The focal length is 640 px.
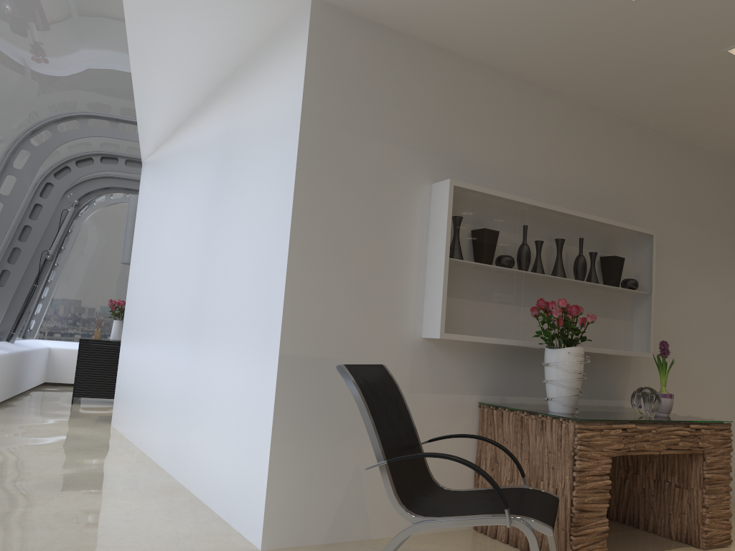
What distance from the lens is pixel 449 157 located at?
390cm

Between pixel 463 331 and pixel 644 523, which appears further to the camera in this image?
pixel 644 523

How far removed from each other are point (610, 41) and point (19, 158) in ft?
19.7

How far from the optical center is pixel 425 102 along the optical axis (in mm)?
3831

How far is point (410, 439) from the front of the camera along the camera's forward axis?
3025 mm

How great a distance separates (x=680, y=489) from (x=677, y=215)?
221 cm

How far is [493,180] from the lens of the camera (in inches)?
161

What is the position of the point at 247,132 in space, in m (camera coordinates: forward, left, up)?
(4.12, 0.78, 0.93)

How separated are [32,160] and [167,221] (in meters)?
1.92

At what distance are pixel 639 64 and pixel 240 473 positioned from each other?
3.41m

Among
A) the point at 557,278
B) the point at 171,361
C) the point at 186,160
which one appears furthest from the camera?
the point at 186,160

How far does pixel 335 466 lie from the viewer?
3380mm

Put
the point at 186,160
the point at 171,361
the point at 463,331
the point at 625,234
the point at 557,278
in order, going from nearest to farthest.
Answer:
1. the point at 463,331
2. the point at 557,278
3. the point at 625,234
4. the point at 171,361
5. the point at 186,160

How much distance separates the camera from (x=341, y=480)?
3.39 m

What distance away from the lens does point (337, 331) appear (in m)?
3.43

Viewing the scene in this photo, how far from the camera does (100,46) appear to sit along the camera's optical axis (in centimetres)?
507

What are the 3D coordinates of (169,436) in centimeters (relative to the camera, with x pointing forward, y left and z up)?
(481, 150, -122)

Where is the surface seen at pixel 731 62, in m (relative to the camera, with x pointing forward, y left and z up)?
(3.82, -2.18, 1.28)

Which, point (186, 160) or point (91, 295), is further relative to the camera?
point (91, 295)

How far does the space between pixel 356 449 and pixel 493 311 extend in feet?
3.74

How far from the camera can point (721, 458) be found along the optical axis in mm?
3874

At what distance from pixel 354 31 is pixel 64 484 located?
3370 mm

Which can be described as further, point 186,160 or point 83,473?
point 186,160
